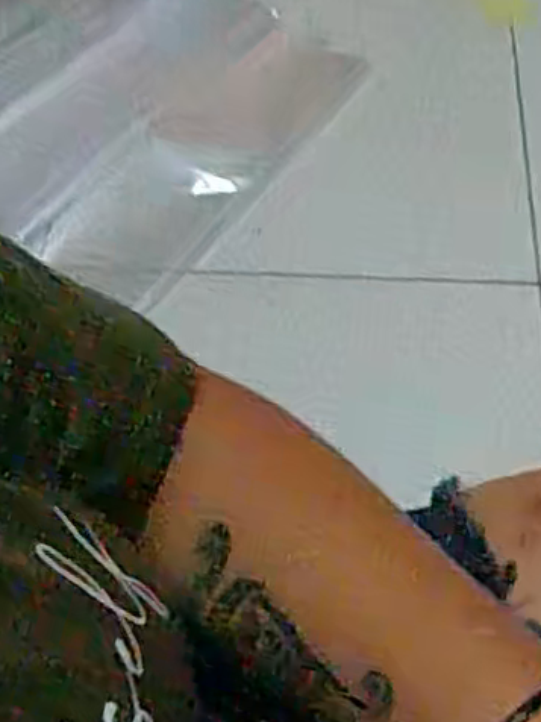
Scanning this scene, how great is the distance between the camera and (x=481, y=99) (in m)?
0.897

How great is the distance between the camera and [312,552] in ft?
1.007

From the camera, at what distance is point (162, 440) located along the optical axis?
306 mm

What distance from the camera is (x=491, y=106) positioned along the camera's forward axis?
0.900m

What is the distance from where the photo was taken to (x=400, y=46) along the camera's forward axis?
88.6 centimetres

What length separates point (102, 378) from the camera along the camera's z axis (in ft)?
0.980

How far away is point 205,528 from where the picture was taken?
306mm

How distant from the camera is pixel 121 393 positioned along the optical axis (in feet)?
0.989

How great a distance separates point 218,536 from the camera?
1.001ft
